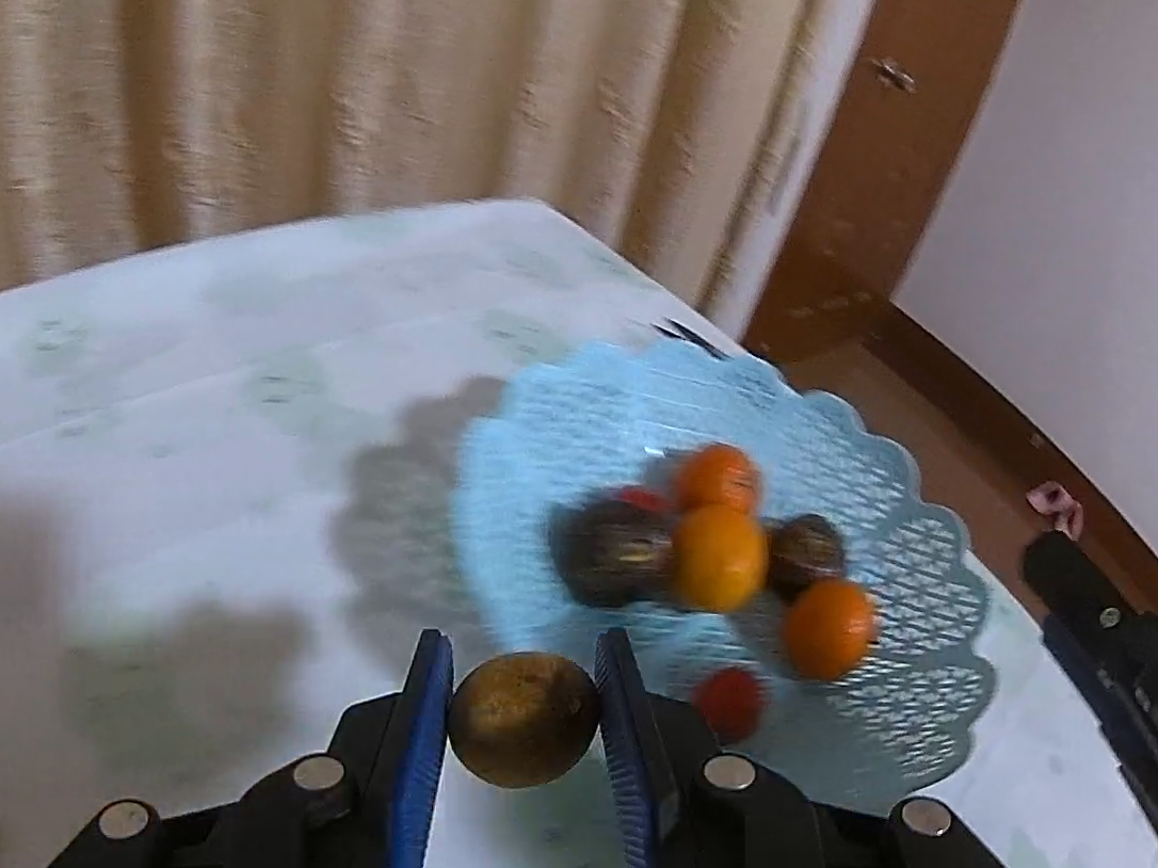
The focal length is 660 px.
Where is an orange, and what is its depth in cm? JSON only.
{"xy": [717, 544], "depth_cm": 23.3}
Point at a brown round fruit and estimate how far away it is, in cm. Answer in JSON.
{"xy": [527, 712], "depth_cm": 10.9}
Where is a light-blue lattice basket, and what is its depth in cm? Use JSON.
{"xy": [574, 429], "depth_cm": 27.0}
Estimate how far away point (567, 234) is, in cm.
47.7
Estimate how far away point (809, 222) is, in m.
1.399
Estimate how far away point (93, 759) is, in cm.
16.5
